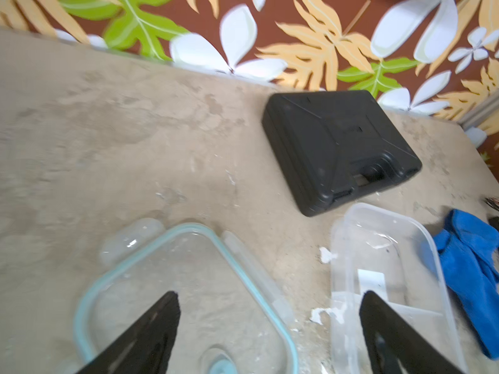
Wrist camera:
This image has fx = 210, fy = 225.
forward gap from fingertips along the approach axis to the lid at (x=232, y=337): 6.9cm
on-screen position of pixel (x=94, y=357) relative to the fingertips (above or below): below
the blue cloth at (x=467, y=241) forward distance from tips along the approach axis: 21.2cm
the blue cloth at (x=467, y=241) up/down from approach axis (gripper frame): down 15.2cm
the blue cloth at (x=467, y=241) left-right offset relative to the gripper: right 32.8cm
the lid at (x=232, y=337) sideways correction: left 4.4cm
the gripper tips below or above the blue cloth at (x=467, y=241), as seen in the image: below
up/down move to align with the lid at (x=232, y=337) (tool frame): down 15.0cm
